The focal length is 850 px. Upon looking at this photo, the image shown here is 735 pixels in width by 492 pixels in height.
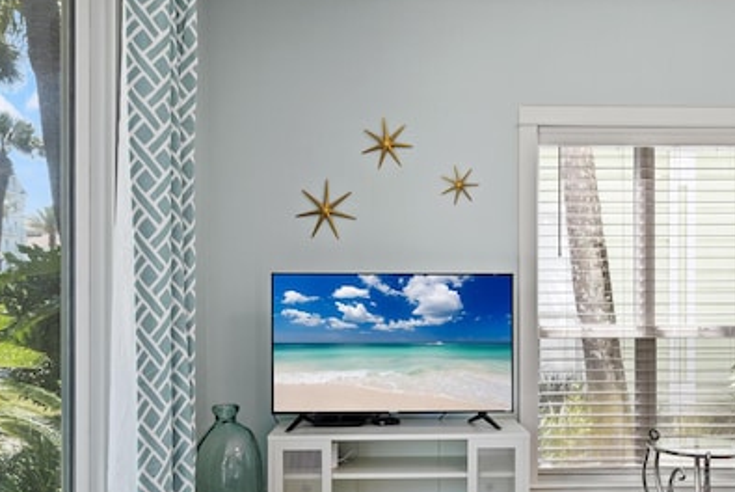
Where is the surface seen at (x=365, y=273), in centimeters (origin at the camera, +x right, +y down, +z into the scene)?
(-1, 13, 402)

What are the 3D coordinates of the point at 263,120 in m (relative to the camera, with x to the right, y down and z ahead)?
(-0.50, -0.60, 4.18)

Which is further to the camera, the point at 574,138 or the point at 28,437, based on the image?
the point at 574,138

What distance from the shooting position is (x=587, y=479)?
4.09 metres

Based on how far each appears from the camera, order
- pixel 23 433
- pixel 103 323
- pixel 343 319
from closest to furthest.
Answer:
pixel 23 433 → pixel 103 323 → pixel 343 319

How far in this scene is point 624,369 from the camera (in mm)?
4139

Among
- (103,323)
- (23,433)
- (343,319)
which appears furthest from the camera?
(343,319)

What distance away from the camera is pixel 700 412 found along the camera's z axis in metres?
4.12

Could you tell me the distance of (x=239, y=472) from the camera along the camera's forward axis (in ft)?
12.3

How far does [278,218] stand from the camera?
4.16 m

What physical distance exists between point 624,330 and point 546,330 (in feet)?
1.27

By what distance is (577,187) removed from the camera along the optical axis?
4.17 metres

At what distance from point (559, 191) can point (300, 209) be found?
4.15 feet

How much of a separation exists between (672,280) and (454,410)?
1.29 meters

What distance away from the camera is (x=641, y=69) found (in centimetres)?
415

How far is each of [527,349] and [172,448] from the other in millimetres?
1816

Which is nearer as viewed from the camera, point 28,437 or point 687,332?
point 28,437

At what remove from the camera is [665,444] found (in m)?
3.67

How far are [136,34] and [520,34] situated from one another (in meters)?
1.94

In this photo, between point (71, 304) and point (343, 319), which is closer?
point (71, 304)

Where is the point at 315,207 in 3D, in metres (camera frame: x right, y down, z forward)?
(-0.25, -0.18, 4.14)

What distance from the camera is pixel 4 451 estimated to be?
2.41 m

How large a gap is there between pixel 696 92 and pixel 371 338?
6.55ft
